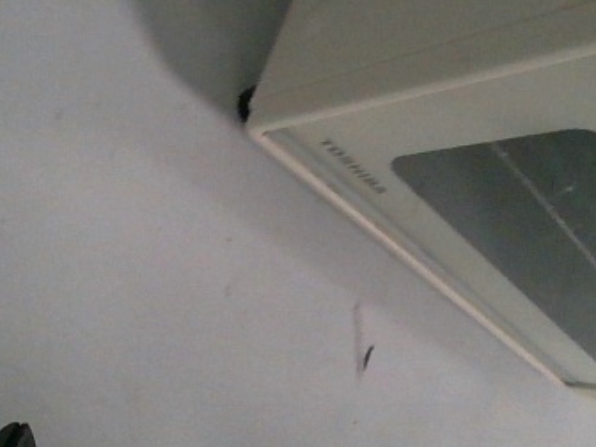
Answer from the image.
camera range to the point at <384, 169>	10.7 inches
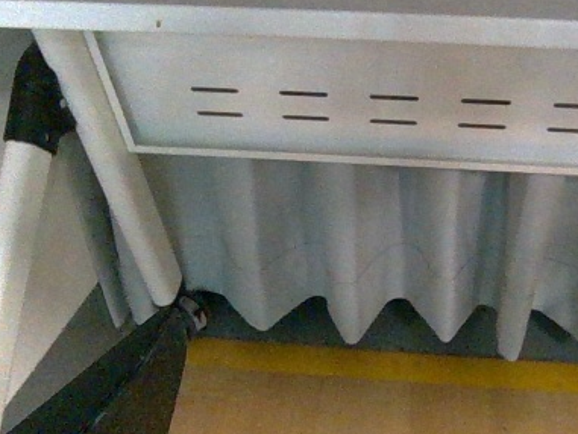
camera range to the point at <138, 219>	26.4 inches
